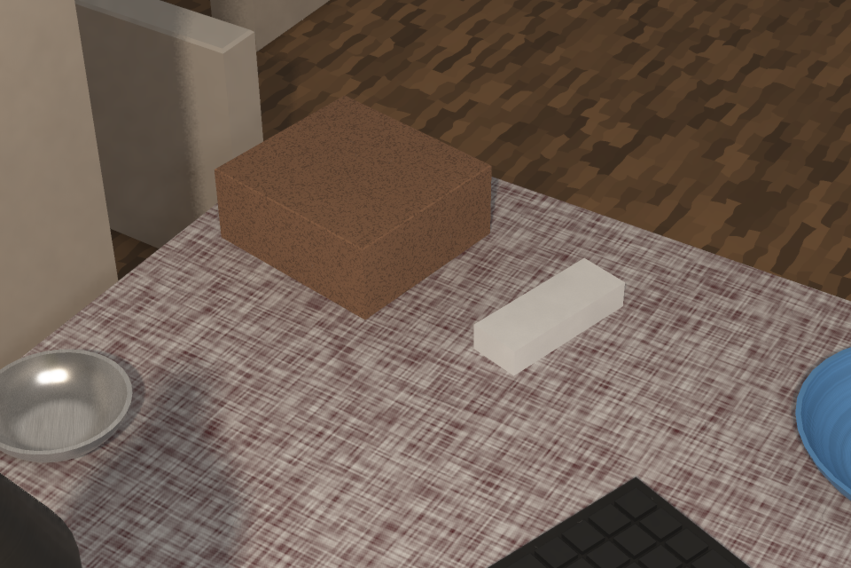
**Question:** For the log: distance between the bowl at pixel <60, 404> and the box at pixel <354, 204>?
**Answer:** 22 centimeters.

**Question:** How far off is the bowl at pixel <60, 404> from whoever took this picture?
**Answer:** 95 centimeters.

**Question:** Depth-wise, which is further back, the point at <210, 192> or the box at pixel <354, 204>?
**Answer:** The point at <210, 192>.

